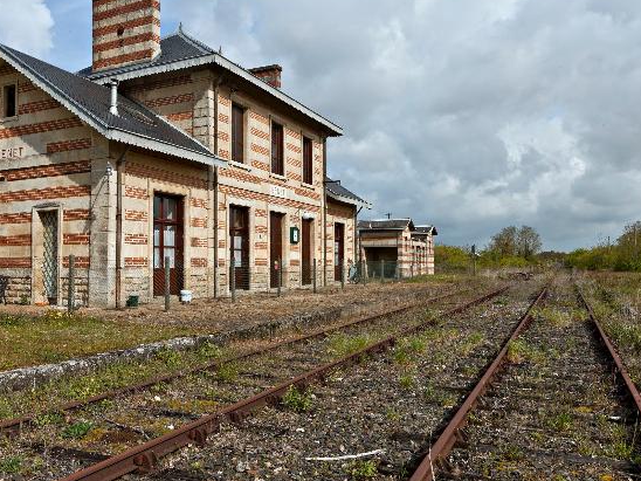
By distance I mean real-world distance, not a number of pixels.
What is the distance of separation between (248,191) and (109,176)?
599cm

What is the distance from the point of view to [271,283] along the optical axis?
2060cm

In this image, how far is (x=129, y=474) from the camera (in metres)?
3.67

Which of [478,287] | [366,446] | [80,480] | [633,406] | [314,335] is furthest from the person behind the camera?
[478,287]

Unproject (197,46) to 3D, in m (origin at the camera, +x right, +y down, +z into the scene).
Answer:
(-3.92, -6.16, 18.40)

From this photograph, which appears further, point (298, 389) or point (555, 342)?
point (555, 342)

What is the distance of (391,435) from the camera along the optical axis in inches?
182

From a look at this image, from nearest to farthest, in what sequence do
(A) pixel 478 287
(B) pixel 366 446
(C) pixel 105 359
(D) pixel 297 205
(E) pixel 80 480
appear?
(E) pixel 80 480
(B) pixel 366 446
(C) pixel 105 359
(D) pixel 297 205
(A) pixel 478 287

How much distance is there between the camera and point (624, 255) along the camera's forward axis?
59.2 m

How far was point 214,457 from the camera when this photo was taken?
407cm

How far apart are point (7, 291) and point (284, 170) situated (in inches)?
402

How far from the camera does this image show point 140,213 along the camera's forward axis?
14155 mm

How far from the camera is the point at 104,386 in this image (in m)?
6.01

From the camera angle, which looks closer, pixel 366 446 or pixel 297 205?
pixel 366 446

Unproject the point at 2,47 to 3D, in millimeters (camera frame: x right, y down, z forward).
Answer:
(-8006, -4873, 14248)

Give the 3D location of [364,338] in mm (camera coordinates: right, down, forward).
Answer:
(675, 1537, 9232)

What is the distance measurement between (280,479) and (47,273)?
12.3 meters

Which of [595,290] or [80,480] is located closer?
[80,480]

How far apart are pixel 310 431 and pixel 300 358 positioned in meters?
3.25

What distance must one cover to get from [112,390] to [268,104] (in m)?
15.5

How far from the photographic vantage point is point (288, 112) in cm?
2136

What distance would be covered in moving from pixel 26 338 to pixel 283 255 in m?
13.1
